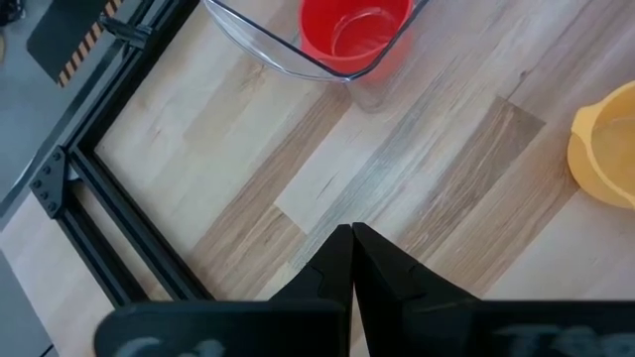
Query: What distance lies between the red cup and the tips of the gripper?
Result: 24.2 cm
